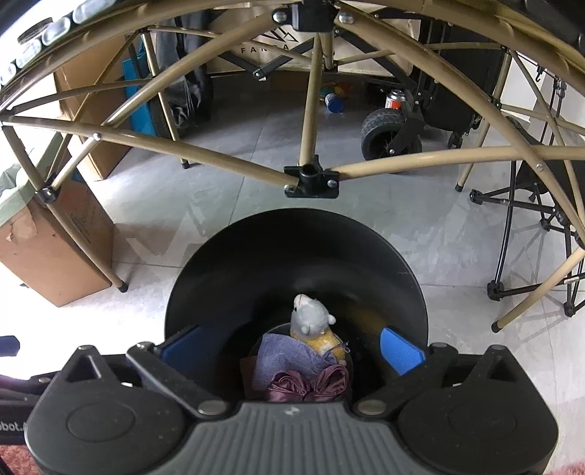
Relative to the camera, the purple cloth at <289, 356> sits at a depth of 40 cm.
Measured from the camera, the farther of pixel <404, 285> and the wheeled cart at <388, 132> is the wheeled cart at <388, 132>.
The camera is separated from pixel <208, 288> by 27 cm.
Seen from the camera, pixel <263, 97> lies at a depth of 102 cm.
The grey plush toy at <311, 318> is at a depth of 38 cm.
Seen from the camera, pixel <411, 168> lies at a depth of 21 cm.
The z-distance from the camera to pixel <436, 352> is 8 cm.
